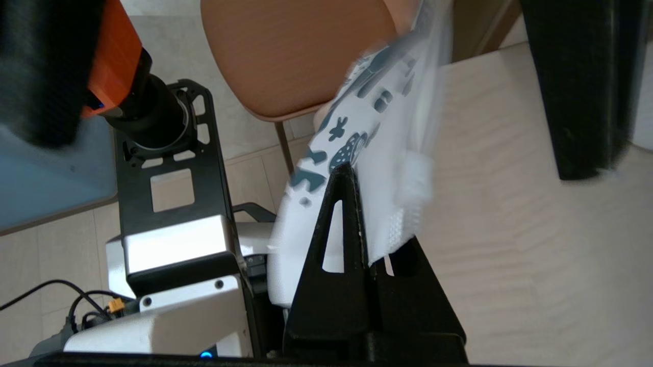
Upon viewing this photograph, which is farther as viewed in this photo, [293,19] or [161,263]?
[293,19]

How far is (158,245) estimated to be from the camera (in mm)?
445

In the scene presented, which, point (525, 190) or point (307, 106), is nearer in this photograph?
point (525, 190)

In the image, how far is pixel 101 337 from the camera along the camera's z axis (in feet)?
0.71

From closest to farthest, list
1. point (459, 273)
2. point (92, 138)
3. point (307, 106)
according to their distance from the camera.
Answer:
point (459, 273)
point (307, 106)
point (92, 138)

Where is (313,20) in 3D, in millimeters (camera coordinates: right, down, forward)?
(-31, -357, 716)

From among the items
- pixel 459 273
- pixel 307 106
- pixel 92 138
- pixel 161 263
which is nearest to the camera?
pixel 459 273

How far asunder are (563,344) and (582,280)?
52 millimetres

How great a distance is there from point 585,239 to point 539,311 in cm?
7.3

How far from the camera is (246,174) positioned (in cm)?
116.3

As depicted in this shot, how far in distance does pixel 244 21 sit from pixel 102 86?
492 mm

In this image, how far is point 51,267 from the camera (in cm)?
112.9

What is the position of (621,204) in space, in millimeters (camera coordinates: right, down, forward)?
(247, 18, 274)

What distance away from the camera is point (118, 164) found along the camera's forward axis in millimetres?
485

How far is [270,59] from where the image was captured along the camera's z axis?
694 millimetres

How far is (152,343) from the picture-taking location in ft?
0.69

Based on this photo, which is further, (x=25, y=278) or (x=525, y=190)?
(x=25, y=278)

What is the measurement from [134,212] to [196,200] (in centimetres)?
8.9

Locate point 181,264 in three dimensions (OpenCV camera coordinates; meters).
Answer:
(-0.195, 0.108, 0.437)

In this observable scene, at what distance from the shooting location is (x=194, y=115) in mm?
498

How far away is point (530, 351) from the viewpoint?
0.802ft

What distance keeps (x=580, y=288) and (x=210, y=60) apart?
1.40 m

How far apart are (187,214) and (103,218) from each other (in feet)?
3.04
